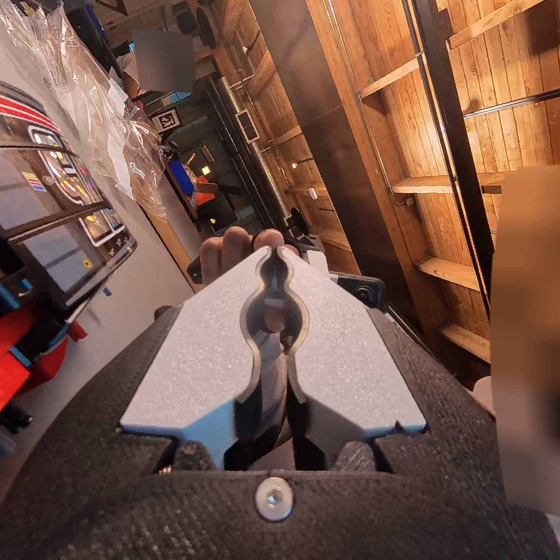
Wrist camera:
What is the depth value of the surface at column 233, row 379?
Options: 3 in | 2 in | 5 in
3 in

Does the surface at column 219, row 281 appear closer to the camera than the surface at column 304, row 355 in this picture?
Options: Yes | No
No

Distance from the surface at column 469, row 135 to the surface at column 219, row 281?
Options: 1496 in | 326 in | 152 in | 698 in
152 in

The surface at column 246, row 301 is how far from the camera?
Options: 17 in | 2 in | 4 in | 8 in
4 in

